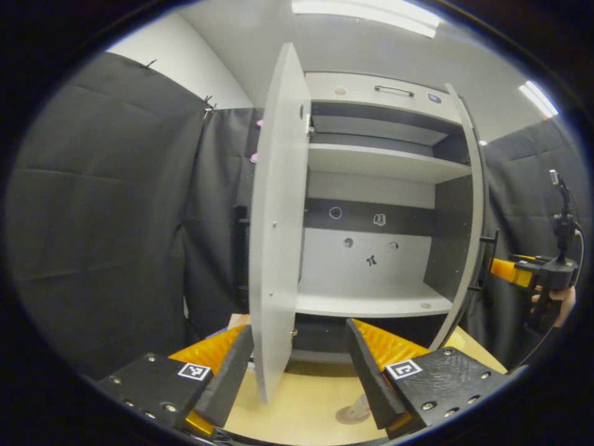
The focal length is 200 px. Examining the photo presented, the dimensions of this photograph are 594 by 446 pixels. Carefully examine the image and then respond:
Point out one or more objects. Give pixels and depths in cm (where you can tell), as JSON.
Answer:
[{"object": "wooden table", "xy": [305, 396]}, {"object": "cabinet", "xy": [379, 186], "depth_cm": 60.2}, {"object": "coaster", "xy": [353, 414]}]

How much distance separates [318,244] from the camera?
642mm

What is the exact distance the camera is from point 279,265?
267mm

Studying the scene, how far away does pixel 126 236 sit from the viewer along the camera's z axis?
58.8cm

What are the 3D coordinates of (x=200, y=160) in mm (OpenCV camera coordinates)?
(-537, -399, 968)

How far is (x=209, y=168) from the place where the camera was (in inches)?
38.46

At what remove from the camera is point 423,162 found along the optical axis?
421mm

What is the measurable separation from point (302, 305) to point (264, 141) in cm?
44.7

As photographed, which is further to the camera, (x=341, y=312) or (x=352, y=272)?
(x=352, y=272)

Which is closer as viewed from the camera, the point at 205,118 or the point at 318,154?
the point at 318,154

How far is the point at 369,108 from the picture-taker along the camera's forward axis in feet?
1.433

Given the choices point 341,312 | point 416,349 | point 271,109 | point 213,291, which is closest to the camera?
point 416,349

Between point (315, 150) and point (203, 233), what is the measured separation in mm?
751

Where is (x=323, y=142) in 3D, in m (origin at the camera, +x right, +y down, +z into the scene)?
(0.098, -0.334, 0.669)

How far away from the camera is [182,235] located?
895 mm

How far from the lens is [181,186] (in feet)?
2.902

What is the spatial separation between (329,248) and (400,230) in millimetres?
256

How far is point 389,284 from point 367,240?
206mm
